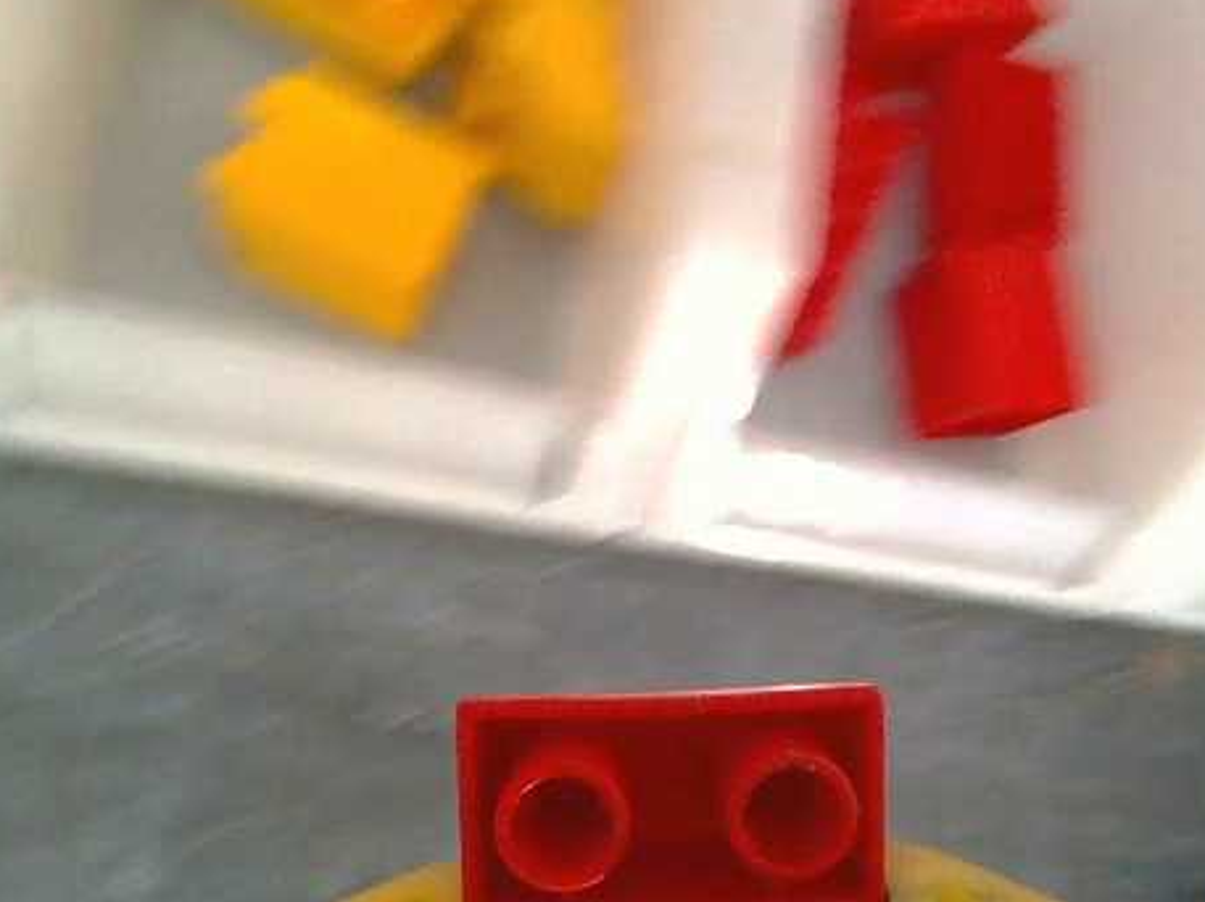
1. If only the right half of the picture were kept, would the yellows be cropped out?
[A] no
[B] yes
[B]
2. Is the yellows's pixel x-coordinate less than half the image width?
[A] no
[B] yes
[B]
